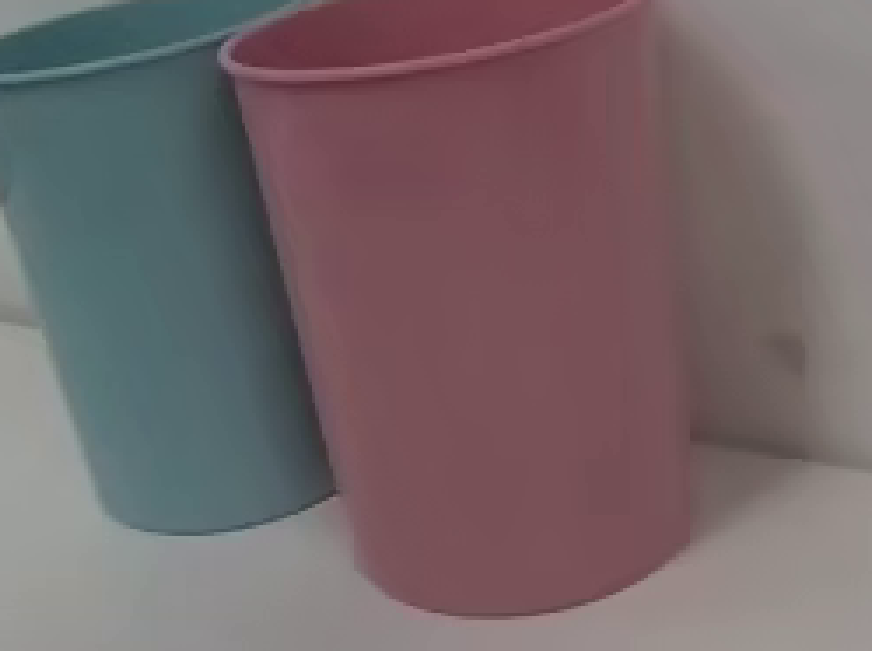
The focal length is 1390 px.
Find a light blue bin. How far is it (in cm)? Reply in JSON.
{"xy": [127, 187], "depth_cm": 56.5}
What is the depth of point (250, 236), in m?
0.590
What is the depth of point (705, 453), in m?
0.634
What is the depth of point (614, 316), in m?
0.503
